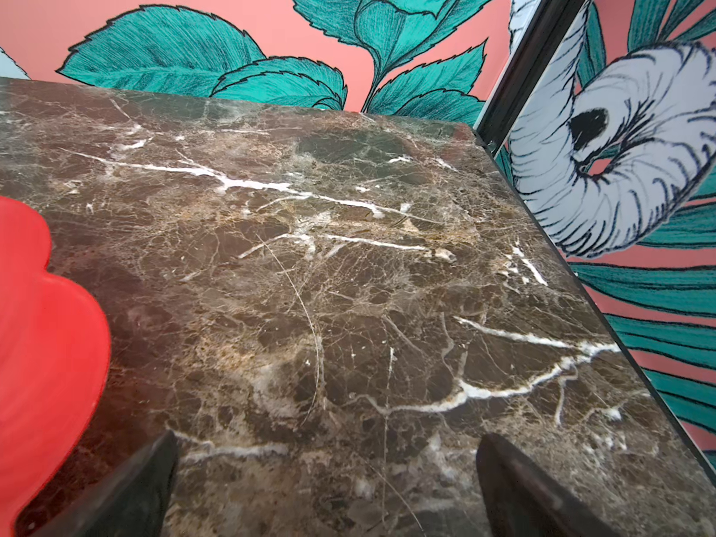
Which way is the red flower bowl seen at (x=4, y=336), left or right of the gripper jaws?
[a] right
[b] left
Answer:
b
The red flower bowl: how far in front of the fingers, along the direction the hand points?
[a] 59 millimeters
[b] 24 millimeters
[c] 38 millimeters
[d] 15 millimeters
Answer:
a
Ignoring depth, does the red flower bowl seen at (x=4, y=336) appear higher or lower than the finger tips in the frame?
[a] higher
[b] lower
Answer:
a
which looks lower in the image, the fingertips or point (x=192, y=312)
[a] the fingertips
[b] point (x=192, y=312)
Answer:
a
